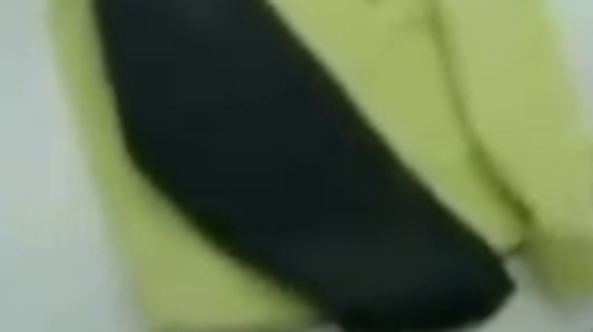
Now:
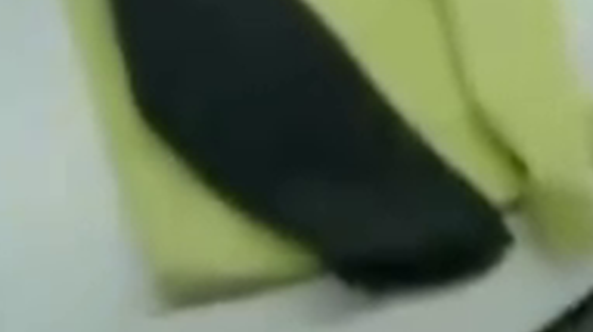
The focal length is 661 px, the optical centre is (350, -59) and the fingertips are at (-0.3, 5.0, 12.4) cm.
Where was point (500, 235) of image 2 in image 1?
[502, 281]
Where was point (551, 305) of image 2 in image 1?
out of view
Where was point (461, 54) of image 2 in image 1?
[461, 93]
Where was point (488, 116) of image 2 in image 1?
[490, 158]
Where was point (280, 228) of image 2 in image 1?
[279, 278]
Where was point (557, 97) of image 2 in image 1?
[560, 136]
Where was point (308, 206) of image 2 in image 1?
[307, 256]
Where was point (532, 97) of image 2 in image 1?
[534, 137]
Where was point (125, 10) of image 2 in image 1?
[116, 50]
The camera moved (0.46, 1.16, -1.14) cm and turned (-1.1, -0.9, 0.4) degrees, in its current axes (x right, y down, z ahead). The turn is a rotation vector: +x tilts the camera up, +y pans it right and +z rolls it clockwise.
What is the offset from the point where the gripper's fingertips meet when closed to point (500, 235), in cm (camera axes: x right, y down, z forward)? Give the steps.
Match in image 1: (502, 281)
Lens distortion: too large to triangulate
Estimated depth ≈ 26.9 cm
Right of the camera ≈ 6.7 cm
Down from the camera ≈ 13.2 cm
Offset = (right, down, depth) − fingertips = (6.7, 13.2, 26.9) − (-0.3, 5.0, 12.4) = (7.0, 8.2, 14.5) cm
Between the fingers? no
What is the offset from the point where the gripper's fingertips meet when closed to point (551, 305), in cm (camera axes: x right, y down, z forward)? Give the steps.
Match in image 1: out of view, so can't triangulate
Estimated depth ≈ 26.2 cm
Right of the camera ≈ 9.3 cm
Down from the camera ≈ 16.9 cm
Offset = (right, down, depth) − fingertips = (9.3, 16.9, 26.2) − (-0.3, 5.0, 12.4) = (9.6, 11.9, 13.8) cm
Between the fingers? no
